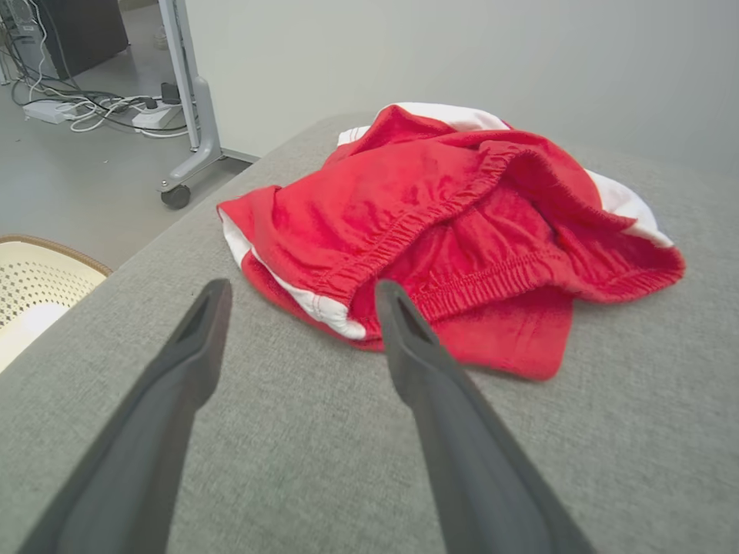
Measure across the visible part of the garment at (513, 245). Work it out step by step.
True size ≈ 23.3 cm
Edges: (242, 196), (681, 276)
Apparent size = √((681 − 242)² + (276 − 196)²) = 446 px
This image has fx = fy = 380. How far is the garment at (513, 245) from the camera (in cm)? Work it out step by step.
Distance = focal length × true size ÷ apparent size = 380 × 23.3 ÷ 446 = 19.9 cm
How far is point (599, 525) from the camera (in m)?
0.122
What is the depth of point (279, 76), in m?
0.762
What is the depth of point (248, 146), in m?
0.929
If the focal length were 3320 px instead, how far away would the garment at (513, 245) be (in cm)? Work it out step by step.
Distance = focal length × true size ÷ apparent size = 3320 × 23.3 ÷ 446 = 173.4 cm
